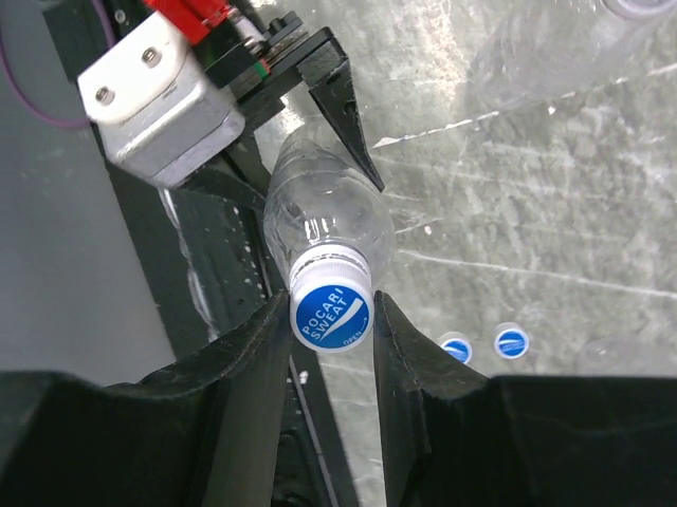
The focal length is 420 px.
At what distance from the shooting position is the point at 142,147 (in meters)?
0.130

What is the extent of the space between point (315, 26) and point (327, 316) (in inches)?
12.02

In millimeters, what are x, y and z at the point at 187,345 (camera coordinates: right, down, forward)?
(-164, 98, 429)

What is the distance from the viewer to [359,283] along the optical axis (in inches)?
5.39

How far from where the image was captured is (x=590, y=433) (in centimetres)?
3.0

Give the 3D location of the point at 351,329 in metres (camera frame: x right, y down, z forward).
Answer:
(0.002, 0.026, 0.140)

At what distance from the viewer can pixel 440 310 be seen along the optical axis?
0.390 metres

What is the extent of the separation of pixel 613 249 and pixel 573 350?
0.098 metres

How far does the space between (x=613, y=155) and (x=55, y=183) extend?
1.703ft

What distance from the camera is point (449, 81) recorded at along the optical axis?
349mm

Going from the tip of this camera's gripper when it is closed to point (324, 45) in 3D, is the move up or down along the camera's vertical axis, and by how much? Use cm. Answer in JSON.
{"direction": "up", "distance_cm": 10.5}

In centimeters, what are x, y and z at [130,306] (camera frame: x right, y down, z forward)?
(-22.5, 5.8, 43.1)

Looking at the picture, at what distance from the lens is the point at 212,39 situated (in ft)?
0.418

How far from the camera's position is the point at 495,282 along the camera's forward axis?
378mm

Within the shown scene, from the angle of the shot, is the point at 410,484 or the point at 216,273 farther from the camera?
the point at 216,273

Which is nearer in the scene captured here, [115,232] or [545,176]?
[545,176]

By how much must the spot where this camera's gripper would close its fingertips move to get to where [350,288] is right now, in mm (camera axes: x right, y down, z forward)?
(7, -6, -15)

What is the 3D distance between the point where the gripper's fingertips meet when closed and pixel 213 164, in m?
0.102

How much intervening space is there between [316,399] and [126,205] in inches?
10.80

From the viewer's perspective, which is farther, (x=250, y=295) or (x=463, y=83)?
(x=250, y=295)

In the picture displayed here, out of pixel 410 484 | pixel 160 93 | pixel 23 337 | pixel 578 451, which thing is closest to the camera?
pixel 578 451

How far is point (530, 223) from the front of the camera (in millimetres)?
364

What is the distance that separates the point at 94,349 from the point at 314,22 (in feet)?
1.319

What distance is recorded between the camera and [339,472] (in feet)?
1.463

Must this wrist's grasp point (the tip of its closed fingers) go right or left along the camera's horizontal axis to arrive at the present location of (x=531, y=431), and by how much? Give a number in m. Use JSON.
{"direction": "right", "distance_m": 0.019}

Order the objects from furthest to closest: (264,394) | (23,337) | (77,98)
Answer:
1. (23,337)
2. (77,98)
3. (264,394)

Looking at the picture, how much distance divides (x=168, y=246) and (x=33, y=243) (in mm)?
154
